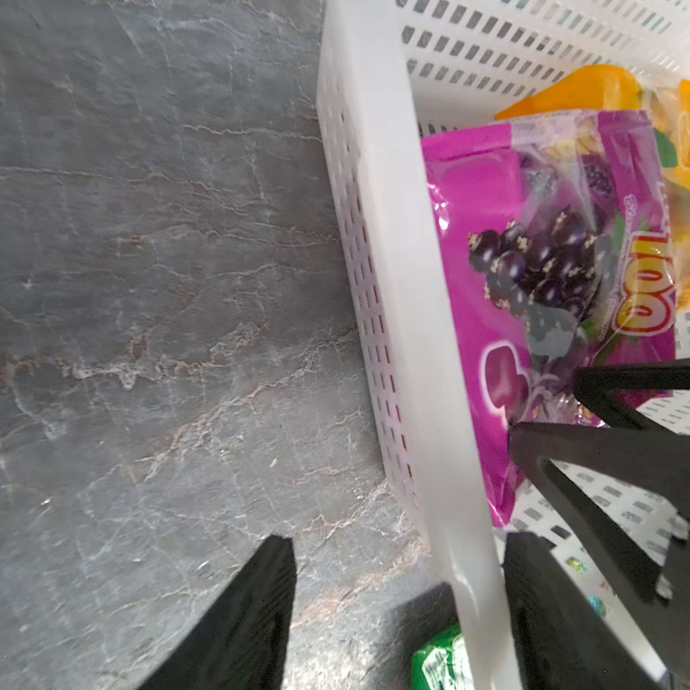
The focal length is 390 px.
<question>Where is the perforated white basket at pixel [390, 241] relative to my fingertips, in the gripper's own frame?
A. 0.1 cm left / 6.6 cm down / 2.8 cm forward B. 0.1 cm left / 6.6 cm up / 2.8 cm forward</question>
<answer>B. 0.1 cm left / 6.6 cm up / 2.8 cm forward</answer>
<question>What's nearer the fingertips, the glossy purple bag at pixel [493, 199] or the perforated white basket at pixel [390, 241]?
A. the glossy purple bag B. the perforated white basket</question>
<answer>B. the perforated white basket</answer>
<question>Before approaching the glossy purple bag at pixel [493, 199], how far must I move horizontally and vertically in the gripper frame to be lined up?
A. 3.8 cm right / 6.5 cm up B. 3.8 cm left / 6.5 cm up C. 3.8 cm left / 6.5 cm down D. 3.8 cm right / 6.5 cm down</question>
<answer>A. 3.8 cm right / 6.5 cm up</answer>
